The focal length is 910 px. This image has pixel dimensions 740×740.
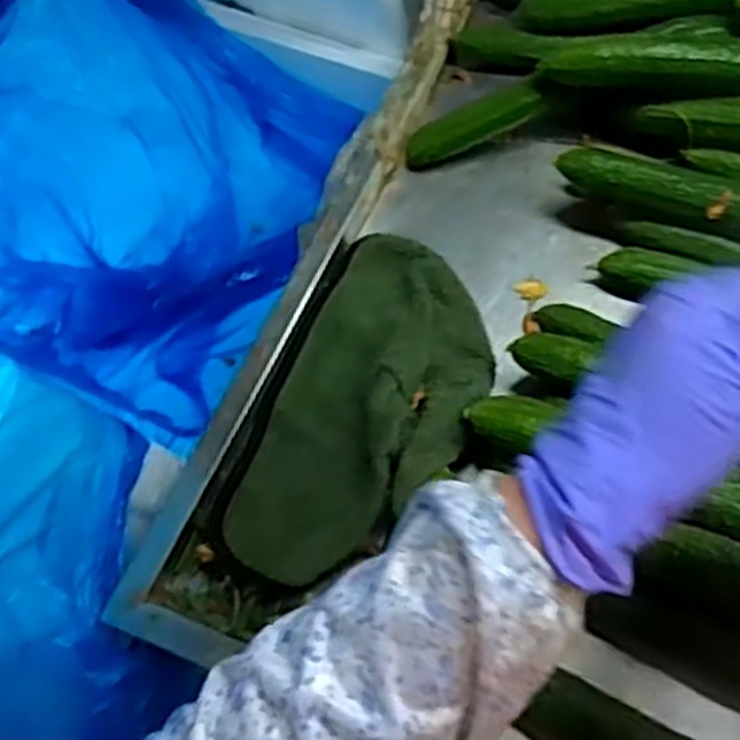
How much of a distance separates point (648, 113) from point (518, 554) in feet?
1.325

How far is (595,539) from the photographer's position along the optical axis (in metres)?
0.294

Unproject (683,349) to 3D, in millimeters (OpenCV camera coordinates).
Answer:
(105, -7, 290)

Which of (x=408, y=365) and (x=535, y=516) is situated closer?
(x=535, y=516)

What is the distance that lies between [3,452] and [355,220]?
0.878ft

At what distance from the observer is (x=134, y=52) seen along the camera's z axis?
95.4 centimetres

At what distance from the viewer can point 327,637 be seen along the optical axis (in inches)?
13.03

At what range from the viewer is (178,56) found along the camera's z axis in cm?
94.7

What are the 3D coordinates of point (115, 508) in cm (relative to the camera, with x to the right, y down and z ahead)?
(-14.7, 8.4, 61.7)

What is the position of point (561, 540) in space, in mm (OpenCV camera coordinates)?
(64, 56, 297)

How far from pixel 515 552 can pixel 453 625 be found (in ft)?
0.107

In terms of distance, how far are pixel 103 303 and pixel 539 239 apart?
520 millimetres

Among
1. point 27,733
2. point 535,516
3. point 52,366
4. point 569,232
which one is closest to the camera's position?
point 535,516

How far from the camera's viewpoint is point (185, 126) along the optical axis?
0.992 meters

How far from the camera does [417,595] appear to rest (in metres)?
0.317

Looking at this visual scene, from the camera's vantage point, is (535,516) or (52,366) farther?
(52,366)

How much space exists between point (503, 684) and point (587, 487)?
76 millimetres

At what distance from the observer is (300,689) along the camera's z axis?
0.320 meters

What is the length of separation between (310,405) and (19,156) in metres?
0.530

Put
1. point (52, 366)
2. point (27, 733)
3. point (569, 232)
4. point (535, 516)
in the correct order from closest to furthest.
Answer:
point (535, 516) → point (27, 733) → point (569, 232) → point (52, 366)

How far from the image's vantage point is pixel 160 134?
39.49 inches

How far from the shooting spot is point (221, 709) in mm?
342

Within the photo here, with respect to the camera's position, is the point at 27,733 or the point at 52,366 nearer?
the point at 27,733
